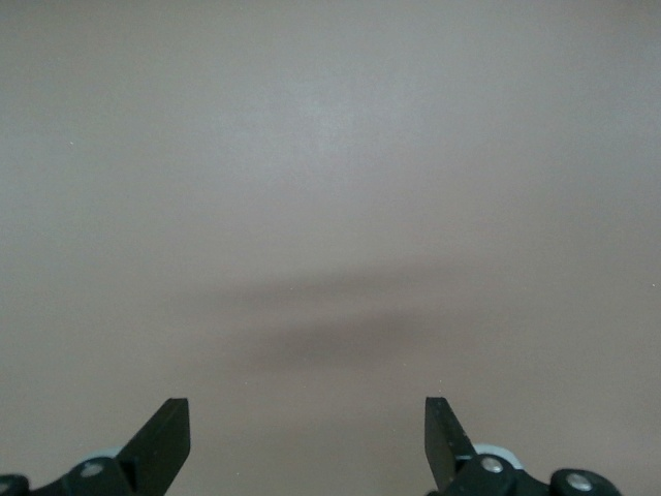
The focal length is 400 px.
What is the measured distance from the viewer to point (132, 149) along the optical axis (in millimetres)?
536

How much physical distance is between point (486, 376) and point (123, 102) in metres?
0.641

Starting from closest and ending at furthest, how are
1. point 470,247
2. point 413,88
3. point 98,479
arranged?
point 98,479 → point 413,88 → point 470,247

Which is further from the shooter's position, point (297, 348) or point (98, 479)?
point (297, 348)

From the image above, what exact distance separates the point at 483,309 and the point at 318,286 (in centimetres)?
24.2

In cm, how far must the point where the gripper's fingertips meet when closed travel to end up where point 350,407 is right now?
47.1

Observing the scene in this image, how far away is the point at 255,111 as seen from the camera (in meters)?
0.530

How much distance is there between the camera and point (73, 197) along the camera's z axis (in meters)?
0.545

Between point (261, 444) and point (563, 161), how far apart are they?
601 mm

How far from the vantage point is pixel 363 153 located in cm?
54.1

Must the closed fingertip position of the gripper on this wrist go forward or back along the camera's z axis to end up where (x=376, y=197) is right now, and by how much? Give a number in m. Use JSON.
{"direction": "forward", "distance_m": 0.387}

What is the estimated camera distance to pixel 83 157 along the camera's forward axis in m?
0.537

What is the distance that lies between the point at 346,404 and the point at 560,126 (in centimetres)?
49.7

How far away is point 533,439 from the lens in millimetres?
614

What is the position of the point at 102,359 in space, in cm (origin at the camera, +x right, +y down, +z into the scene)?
(-34.0, 15.7, 58.4)

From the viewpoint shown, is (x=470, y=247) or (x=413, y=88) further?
(x=470, y=247)

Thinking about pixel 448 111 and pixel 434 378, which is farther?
pixel 434 378

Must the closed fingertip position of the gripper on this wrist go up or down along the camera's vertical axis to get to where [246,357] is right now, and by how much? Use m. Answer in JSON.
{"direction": "down", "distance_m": 0.091}

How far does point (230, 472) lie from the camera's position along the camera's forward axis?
61.6 cm

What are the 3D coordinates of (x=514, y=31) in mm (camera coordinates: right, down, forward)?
(237, -289, 519)

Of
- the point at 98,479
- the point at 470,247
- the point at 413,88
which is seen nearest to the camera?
the point at 98,479

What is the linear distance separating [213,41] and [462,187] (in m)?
0.382

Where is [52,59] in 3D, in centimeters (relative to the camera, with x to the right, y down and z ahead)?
(-36.6, -25.1, 51.7)

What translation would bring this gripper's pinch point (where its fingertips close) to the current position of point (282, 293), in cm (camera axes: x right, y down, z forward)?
(-6.3, -0.3, 40.8)

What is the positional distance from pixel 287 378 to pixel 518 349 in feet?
1.135

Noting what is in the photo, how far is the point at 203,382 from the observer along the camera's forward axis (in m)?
0.592

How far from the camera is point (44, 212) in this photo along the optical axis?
548 mm
